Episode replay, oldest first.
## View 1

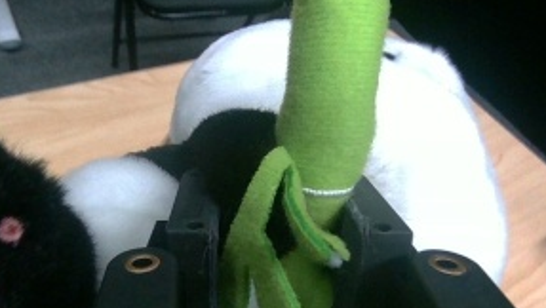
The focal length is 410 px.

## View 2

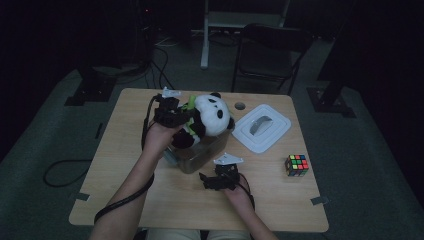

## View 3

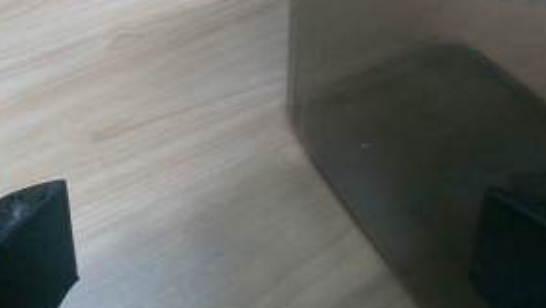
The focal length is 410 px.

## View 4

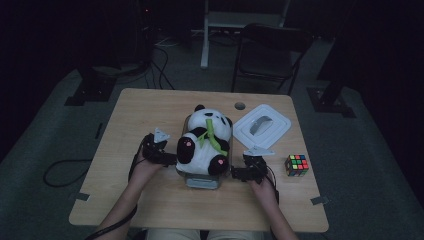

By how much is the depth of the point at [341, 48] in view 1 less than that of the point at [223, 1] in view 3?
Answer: 18.2 centimeters
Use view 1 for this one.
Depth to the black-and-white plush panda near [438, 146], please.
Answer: about 10.5 centimeters
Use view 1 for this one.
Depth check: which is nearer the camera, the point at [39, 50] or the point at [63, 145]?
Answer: the point at [63, 145]
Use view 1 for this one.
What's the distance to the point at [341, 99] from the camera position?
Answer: about 7.7 centimeters
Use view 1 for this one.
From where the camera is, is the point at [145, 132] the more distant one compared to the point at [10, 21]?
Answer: no
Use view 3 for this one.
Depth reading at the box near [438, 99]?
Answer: about 9.9 centimeters
